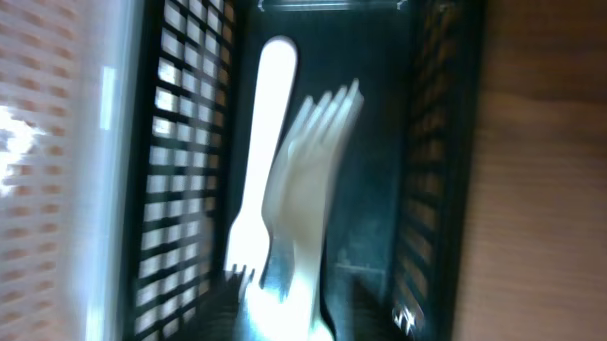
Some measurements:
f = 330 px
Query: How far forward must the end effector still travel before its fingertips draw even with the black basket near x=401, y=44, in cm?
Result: 11.9 centimeters
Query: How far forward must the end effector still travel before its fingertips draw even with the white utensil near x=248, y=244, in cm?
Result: 8.2 centimeters
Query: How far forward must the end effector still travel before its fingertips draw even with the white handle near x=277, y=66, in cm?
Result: 12.5 centimeters
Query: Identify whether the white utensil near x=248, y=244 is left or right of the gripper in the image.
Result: Left
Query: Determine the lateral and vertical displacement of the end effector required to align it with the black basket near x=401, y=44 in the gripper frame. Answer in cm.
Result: 5.8 centimeters right; 6.5 centimeters up
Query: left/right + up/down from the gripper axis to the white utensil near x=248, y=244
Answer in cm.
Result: 2.6 centimeters left; 4.1 centimeters down
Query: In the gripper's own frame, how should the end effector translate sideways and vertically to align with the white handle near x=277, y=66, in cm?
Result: 1.0 centimeters left; 5.2 centimeters up
